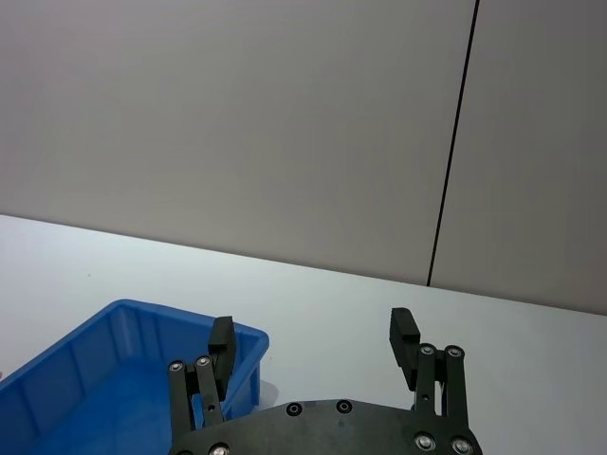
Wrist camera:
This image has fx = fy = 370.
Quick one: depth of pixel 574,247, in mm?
approximately 494 mm
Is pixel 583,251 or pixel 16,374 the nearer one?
pixel 16,374
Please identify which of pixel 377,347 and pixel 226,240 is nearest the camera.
pixel 377,347
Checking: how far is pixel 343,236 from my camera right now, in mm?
approximately 588 mm
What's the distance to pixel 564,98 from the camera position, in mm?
approximately 436 mm
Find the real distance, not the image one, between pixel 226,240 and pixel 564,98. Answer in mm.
approximately 525 mm
